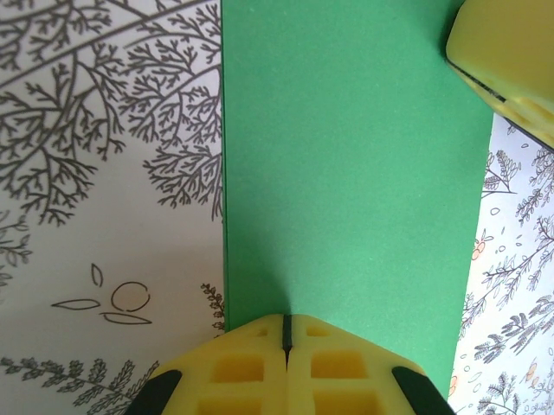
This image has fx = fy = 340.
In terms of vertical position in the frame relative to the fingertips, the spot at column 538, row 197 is further up.
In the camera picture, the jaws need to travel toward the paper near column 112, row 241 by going up.
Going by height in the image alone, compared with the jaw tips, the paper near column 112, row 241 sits higher.
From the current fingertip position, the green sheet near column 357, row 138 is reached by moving 0.018 m to the right, 0.050 m up and 0.017 m forward.
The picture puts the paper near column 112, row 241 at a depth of 0.065 m.
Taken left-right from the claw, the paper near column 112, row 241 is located 0.034 m to the left.
